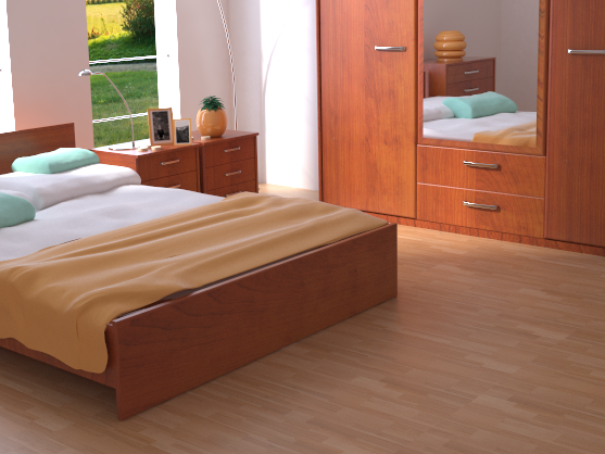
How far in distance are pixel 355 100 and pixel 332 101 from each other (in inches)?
5.8

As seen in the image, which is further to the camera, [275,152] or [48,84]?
[275,152]

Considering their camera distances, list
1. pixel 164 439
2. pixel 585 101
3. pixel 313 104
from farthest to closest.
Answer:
pixel 313 104 → pixel 585 101 → pixel 164 439

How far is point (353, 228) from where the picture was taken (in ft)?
11.9

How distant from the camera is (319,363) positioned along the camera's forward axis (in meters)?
3.17

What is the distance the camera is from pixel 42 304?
2.90m

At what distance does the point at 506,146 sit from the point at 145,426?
97.0 inches

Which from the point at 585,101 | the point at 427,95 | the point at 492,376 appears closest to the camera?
the point at 492,376

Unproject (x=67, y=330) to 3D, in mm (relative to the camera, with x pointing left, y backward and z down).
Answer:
(685, -2812, 302)

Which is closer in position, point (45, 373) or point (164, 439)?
point (164, 439)

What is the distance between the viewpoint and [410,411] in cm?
281

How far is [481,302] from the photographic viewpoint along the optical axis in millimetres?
3751

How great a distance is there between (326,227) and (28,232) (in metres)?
1.13

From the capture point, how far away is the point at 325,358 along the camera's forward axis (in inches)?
126

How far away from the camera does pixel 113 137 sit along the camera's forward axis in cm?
759

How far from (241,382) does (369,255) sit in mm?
853

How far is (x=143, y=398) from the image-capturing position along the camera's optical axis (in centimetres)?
281

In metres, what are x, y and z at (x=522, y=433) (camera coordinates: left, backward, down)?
(-0.59, -2.66, 0.56)

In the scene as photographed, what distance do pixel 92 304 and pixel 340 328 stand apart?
1026 millimetres

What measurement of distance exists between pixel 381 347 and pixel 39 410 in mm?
1146

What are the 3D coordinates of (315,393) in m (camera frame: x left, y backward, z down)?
(-0.04, -2.94, 0.50)

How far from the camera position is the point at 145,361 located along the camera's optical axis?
9.18ft

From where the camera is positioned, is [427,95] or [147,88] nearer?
[427,95]
